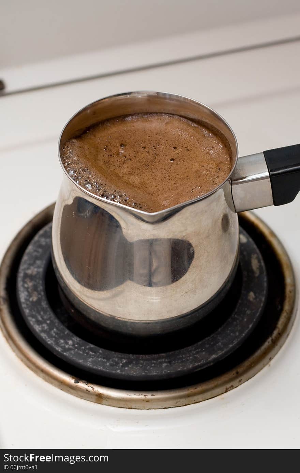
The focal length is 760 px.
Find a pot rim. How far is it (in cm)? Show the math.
Pixel: (151, 94)
Edge pixels: (58, 151), (237, 150)
Size in the image = √((237 − 58)² + (151 − 150)²) = 179 px
Actual size ≈ 9.1 cm
Distance from the camera = focal length × actual size ÷ size in the image = 760 × 9.1 ÷ 179 = 38.6 cm
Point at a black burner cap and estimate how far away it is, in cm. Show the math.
Pixel: (136, 350)
Edge pixels: (24, 317), (253, 327)
Size in the image = √((253 − 24)² + (327 − 317)²) = 229 px
Actual size ≈ 12.7 cm
Distance from the camera = focal length × actual size ÷ size in the image = 760 × 12.7 ÷ 229 = 42.1 cm
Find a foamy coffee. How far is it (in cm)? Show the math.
Pixel: (148, 160)
Edge pixels: (62, 158), (230, 161)
Size in the image = √((230 − 62)² + (161 − 158)²) = 168 px
Actual size ≈ 8.8 cm
Distance from the camera = focal length × actual size ÷ size in the image = 760 × 8.8 ÷ 168 = 39.8 cm
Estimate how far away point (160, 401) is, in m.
0.392
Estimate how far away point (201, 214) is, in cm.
35.8
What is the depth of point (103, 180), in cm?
38.6
